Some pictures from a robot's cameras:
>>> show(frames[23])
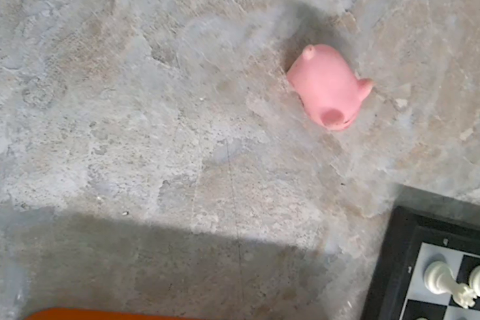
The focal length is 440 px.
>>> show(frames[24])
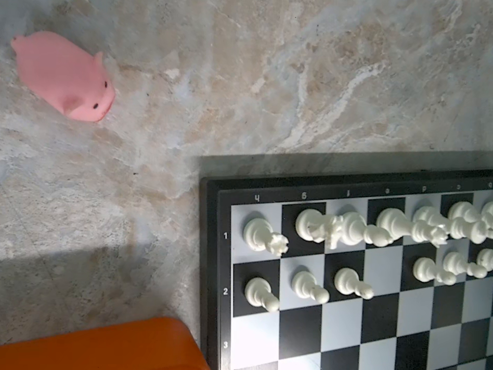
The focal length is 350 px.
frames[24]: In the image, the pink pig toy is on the left.
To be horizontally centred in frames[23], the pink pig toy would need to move left.
